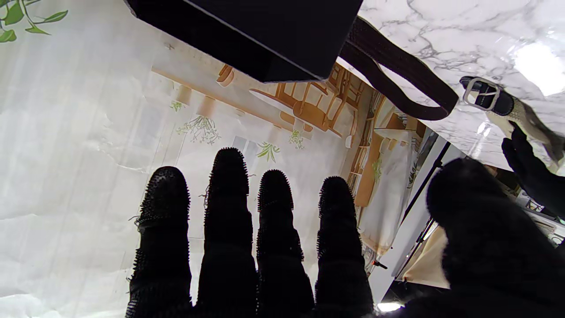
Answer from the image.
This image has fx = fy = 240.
Query: Which lies at the greater depth: point (502,167) or point (437,35)? Answer in a sentence.
Result: Comparing point (437,35) and point (502,167), the more distant object is point (502,167).
Query: Determine whether point (297,193) is positioned at a distance of less than 40 cm from the camera.
Result: nope
Query: From the camera, how far is point (376,168)? Answer in a sentence.
Result: Along the camera's viewing axis, point (376,168) is 115.1 cm out.
Query: camera to point (516,69) distance pls
Answer in a sentence.
Result: Looking through the camera, point (516,69) is about 29.3 cm away.
Query: Checking: how far is point (516,69) from point (297,193)? Answer in a sentence.
Result: The vector from point (516,69) to point (297,193) has a length of 61.3 cm.
Query: Can you tell how far point (64,52) is from the camera? Answer in a sentence.
Result: Measured from the camera, point (64,52) is 42.8 cm away.
